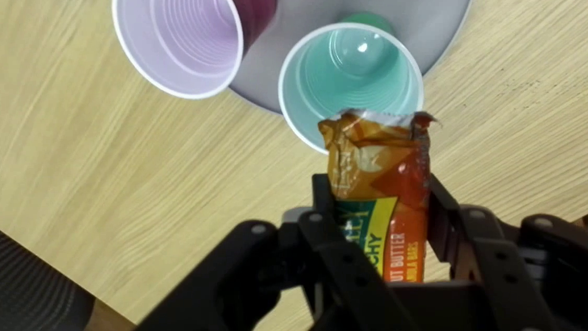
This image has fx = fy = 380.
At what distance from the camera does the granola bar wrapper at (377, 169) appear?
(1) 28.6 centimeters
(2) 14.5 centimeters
(2)
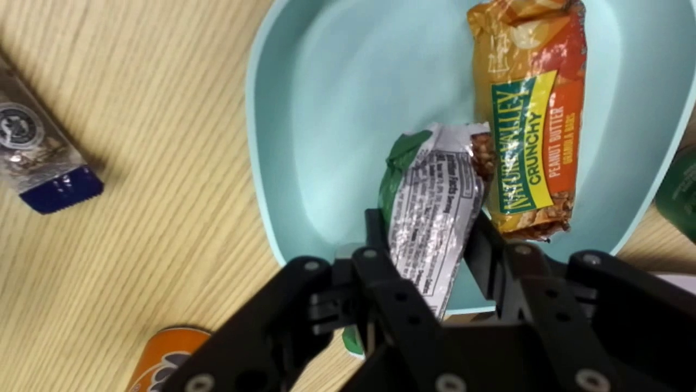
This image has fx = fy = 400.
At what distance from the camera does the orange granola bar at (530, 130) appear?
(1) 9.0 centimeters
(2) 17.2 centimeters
(2)
